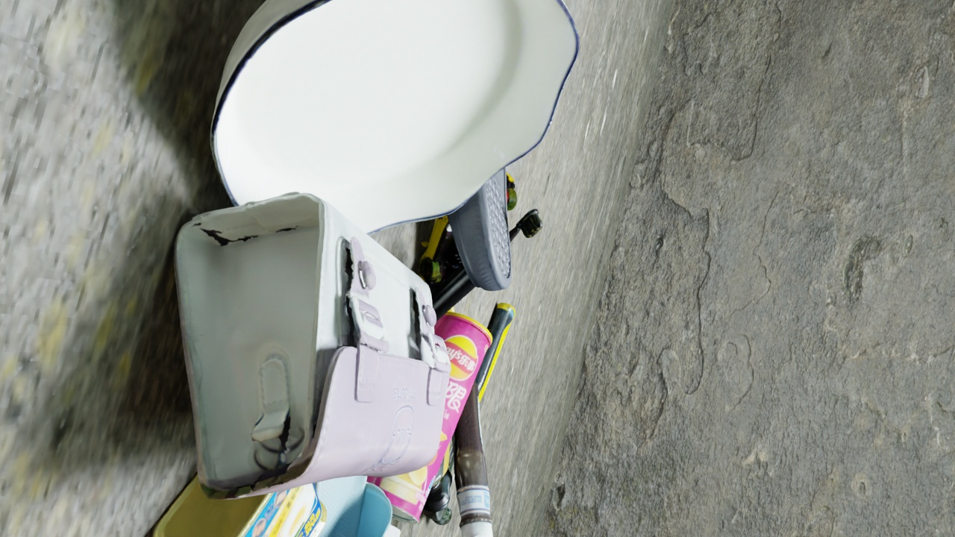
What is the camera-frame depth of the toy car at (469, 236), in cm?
67.4
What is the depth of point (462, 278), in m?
0.612
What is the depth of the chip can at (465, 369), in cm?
70.8
